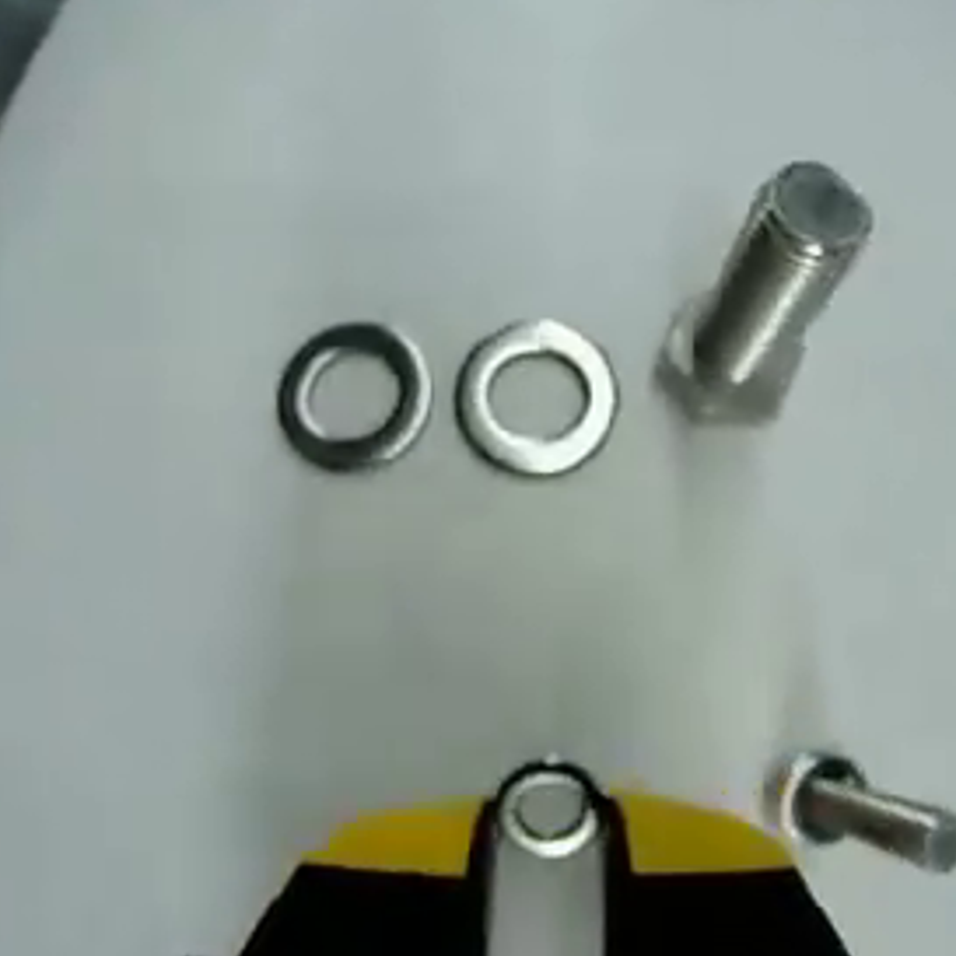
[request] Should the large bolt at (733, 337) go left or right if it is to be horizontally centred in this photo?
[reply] Left.
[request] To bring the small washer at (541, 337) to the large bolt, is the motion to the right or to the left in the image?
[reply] Right.
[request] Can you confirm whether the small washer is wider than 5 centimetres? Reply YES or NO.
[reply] NO.
